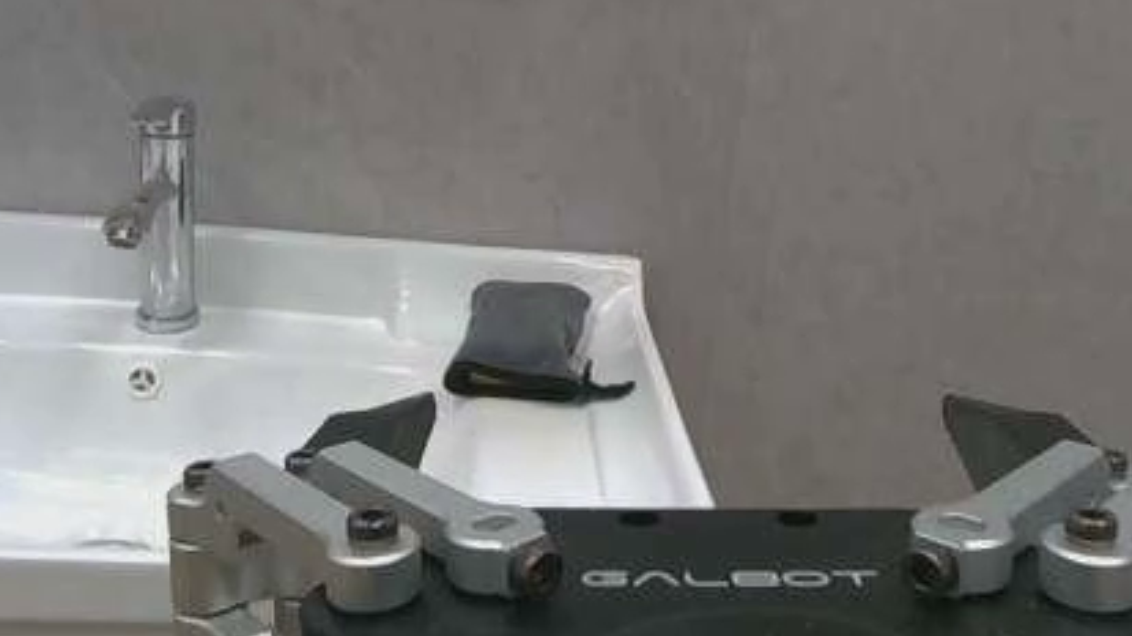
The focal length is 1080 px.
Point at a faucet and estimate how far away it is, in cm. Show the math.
Pixel: (168, 283)
Endpoints: (146, 100), (152, 333)
Span in the image = sqrt((152 - 146)**2 + (333 - 100)**2) = 233 px
Real span ~ 20.0 cm
Distance = focal length * real span / span in the image = 1080 * 20.0 / 233 = 92.7 cm
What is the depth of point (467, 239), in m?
1.007
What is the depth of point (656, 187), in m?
1.025
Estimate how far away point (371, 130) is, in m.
0.976
